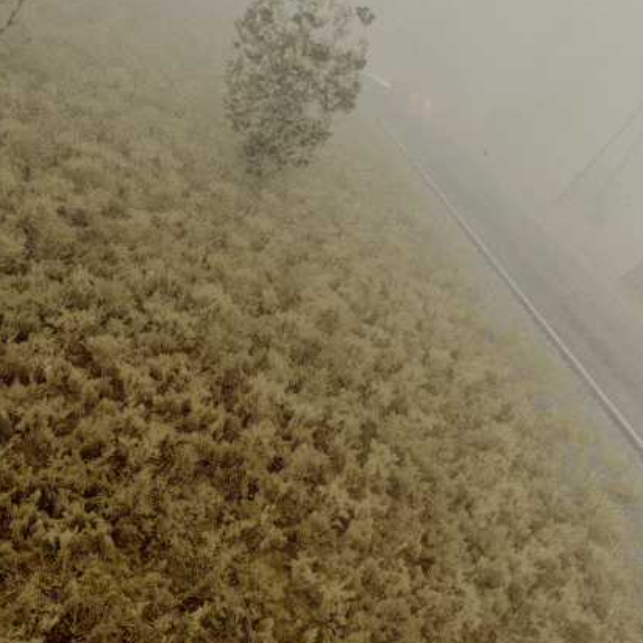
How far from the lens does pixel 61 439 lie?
18.9 ft

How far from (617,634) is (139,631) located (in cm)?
627

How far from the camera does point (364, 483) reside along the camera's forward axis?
23.9 feet

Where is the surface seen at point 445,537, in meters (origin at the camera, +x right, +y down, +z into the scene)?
(1.75, 3.02, 6.89)

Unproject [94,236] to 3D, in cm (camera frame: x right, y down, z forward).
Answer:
(-375, -143, 864)

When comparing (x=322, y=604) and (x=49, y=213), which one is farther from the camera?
(x=49, y=213)

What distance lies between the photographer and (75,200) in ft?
30.3

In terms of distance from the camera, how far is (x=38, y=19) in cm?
1619

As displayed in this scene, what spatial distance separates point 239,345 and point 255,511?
2.90 meters

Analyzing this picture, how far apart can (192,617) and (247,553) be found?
3.03ft

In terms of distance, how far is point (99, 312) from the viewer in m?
7.13

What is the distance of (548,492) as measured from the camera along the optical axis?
830 cm

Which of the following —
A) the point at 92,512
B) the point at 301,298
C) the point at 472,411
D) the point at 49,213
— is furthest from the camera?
the point at 301,298

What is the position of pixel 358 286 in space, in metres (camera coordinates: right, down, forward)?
(0.86, -0.80, 11.21)

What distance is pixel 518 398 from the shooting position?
32.9ft

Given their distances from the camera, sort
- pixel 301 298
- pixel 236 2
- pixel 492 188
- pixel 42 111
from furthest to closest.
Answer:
pixel 236 2 > pixel 492 188 > pixel 42 111 > pixel 301 298

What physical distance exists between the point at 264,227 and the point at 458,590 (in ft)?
25.9

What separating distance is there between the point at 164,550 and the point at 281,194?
1033 cm

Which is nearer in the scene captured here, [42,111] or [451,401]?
[451,401]

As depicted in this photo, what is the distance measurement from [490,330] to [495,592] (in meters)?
7.43

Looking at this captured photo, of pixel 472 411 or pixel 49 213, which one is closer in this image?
pixel 49 213
